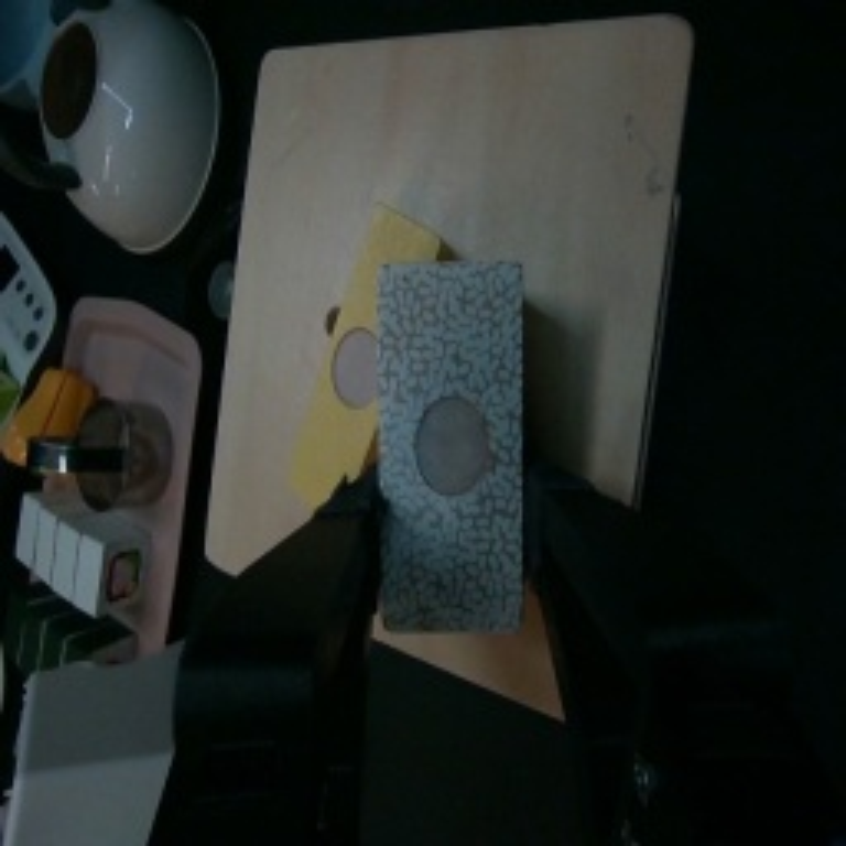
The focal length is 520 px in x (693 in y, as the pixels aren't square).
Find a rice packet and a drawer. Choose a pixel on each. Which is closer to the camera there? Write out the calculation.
Rice packet: pixel (451, 431), depth: about 12.2 cm
Drawer: pixel (609, 199), depth: about 14.4 cm
Comparison: 12.2 < 14.4
Answer: rice packet
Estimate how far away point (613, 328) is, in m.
0.142
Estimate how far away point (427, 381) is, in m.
0.122
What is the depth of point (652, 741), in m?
0.073
